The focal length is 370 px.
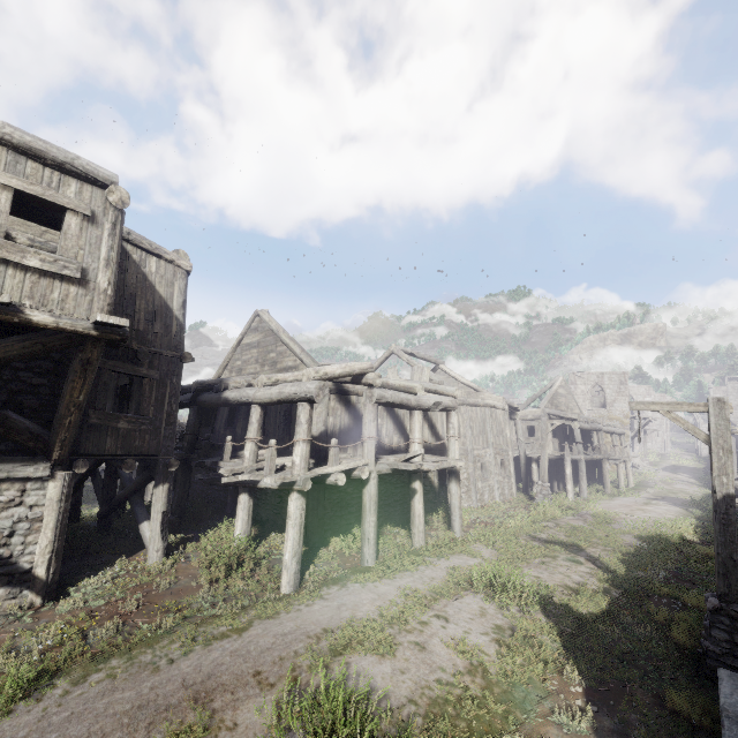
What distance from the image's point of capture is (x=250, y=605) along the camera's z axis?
7.59 meters

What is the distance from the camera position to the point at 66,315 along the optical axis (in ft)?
21.1

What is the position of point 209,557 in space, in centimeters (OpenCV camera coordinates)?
(-416, 491, 960)

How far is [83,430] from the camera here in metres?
8.41

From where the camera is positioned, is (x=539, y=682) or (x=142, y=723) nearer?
(x=142, y=723)

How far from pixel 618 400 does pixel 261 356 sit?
138ft

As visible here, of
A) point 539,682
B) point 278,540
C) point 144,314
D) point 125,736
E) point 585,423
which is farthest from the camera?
point 585,423

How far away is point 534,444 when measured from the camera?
25.7 metres

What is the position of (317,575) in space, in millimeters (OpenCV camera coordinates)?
(-1255, 5062, 9023)

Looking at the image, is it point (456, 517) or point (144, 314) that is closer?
point (144, 314)

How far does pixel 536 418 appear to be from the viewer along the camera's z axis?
2791 centimetres

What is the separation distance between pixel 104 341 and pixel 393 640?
7650 millimetres

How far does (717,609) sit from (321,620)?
22.9ft

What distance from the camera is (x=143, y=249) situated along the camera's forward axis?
9680 millimetres

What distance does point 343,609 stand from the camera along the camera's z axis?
24.2 feet

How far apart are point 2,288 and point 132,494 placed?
6.92 metres

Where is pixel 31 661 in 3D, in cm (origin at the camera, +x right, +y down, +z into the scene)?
(-535, 464, 586)

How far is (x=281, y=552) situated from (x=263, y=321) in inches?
369

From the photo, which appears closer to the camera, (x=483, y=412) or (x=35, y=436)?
(x=35, y=436)

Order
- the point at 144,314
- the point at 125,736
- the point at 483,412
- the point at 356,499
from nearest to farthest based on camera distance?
the point at 125,736 < the point at 144,314 < the point at 356,499 < the point at 483,412

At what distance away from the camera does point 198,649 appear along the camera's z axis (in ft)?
19.7

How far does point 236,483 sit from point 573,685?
339 inches

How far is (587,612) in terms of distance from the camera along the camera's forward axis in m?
8.04
